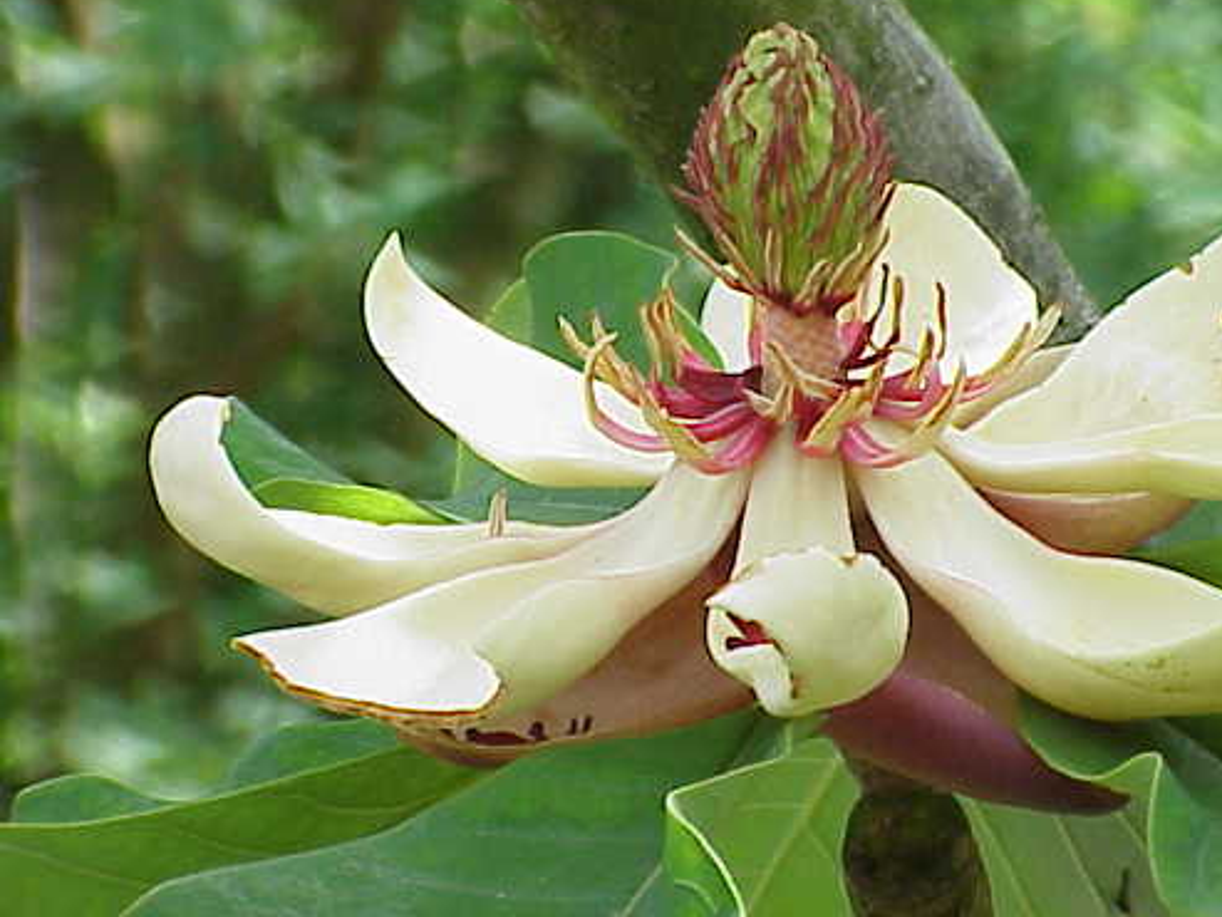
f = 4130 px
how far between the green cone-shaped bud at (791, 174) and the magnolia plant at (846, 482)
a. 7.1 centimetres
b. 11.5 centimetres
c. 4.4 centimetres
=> c.
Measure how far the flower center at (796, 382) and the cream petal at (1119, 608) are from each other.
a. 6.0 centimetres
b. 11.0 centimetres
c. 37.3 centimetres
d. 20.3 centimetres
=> a.
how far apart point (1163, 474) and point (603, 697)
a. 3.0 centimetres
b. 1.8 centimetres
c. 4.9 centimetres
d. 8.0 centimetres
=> d.
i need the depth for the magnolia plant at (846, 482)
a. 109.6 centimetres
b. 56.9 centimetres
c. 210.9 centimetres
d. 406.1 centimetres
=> b.
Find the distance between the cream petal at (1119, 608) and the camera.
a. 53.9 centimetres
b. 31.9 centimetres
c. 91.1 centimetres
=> a.
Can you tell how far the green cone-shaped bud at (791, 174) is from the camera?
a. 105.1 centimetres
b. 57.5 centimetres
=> b.
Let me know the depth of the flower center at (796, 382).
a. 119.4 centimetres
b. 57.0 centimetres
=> b.
